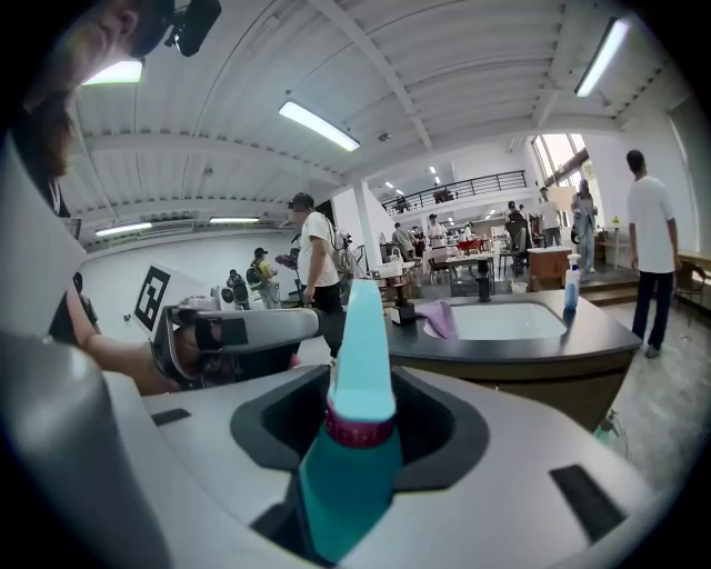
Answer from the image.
Does the camera see the point at [429, 150] from a shorter distance than the point at [203, 246]?

Yes.

Judging by depth only, is the point at [319, 142] nearer to the viewer than the point at [407, 150]?

Yes.

Is the point at [211, 223] nearer to the camera than the point at [473, 323], or the other way round?

The point at [473, 323].

The point at [228, 206] — depth?

~283 centimeters.

How far is the point at [211, 223] from the point at [228, 206]?

~144 centimeters.

